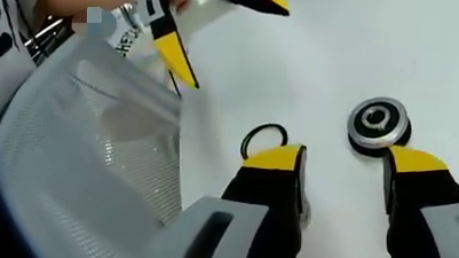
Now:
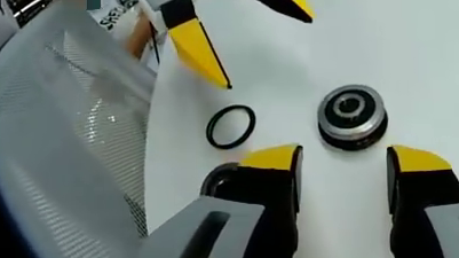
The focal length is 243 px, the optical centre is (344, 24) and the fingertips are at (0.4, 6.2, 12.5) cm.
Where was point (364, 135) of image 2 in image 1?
[390, 143]
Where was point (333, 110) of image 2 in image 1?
[362, 122]
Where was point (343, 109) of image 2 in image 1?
[371, 121]
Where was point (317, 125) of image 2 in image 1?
[347, 136]
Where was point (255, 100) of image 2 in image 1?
[285, 118]
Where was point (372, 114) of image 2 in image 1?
[397, 123]
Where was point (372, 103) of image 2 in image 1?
[396, 114]
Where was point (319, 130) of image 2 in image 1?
[349, 140]
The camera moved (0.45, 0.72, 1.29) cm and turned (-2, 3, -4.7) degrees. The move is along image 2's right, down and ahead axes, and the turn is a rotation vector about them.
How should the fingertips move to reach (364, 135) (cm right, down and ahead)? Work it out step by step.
Same point in image 1: (390, 143)
Lens distortion: too large to triangulate
Depth: about 12.6 cm
Right of the camera: about 1.1 cm
Down from the camera: about 6.2 cm
Offset = (right, down, depth) - fingertips = (1.1, 6.2, 12.6) - (0.4, 6.2, 12.5) = (0.7, 0.0, 0.1) cm
If I closed now, would that point be between the fingertips? yes
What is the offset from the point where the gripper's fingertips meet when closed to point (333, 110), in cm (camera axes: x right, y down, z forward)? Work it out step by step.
Same point in image 1: (362, 122)
Lens distortion: small
Corrected for the turn = (362, 122) rotated by (2, -3, 4.7) degrees = (341, 113)
Parallax in x = 341 - 333 = 8 px, too small to triangulate
Depth: about 14.0 cm
Right of the camera: about -0.7 cm
Down from the camera: about 5.2 cm
Offset = (right, down, depth) - fingertips = (-0.7, 5.2, 14.0) - (0.4, 6.2, 12.5) = (-1.1, -1.0, 1.5) cm
If I closed now, would that point be between the fingertips? maybe
